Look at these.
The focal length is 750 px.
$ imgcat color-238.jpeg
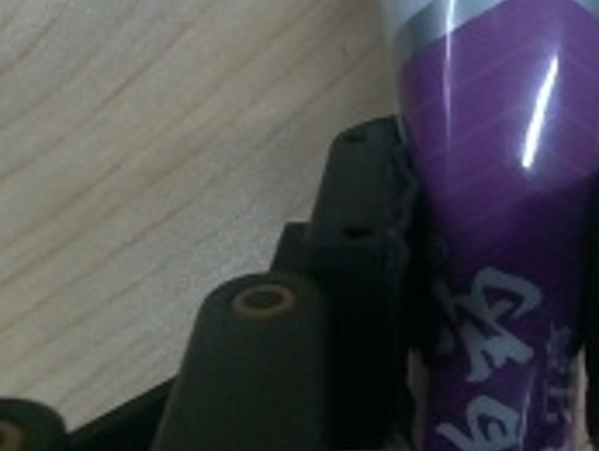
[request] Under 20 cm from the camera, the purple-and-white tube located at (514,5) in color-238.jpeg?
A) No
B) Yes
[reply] B
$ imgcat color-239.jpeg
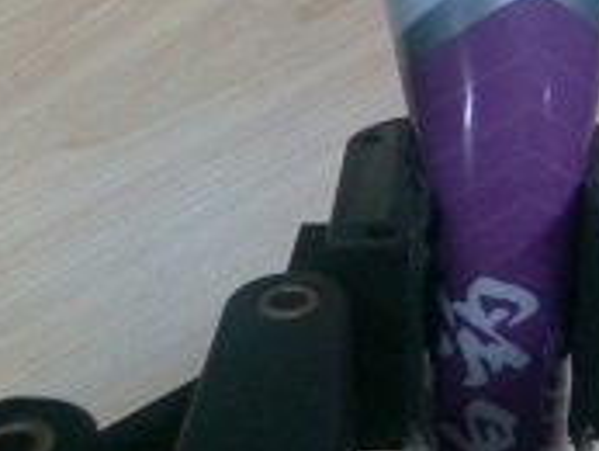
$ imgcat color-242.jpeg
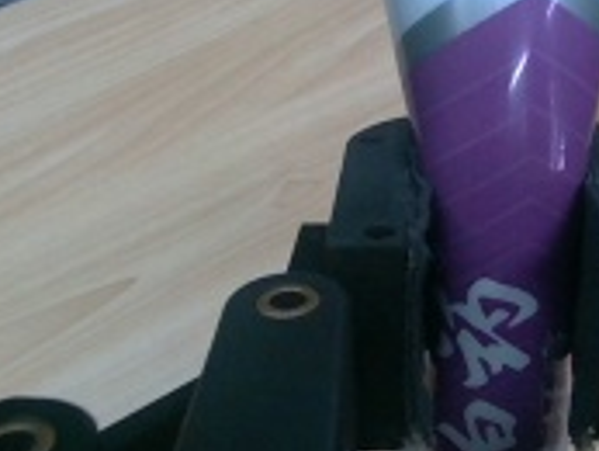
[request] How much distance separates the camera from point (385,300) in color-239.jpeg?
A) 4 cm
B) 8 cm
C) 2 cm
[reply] B
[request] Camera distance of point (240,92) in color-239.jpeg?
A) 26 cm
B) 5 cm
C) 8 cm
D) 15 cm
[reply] A
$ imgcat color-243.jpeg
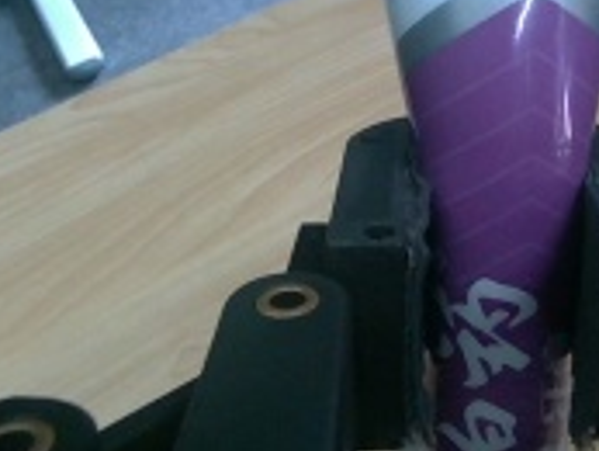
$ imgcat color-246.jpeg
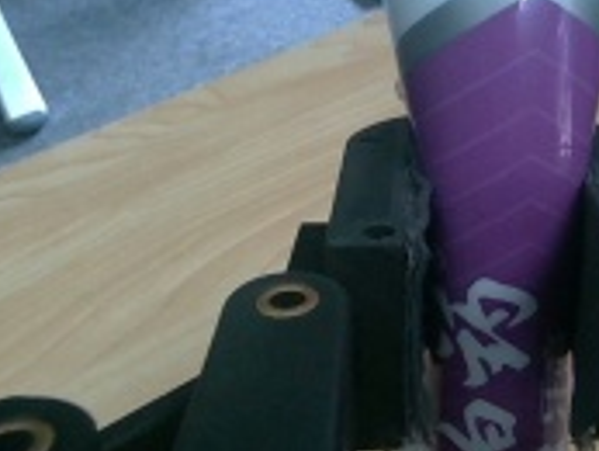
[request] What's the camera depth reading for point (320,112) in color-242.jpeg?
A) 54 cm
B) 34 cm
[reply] B
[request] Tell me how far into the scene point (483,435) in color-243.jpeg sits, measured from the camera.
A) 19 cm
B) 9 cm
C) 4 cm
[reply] B
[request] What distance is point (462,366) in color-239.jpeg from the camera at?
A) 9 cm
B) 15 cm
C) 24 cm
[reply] A
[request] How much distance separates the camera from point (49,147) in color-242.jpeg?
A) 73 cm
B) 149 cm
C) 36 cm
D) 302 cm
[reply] C
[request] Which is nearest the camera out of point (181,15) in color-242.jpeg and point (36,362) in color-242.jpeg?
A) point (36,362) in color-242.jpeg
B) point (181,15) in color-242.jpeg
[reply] A
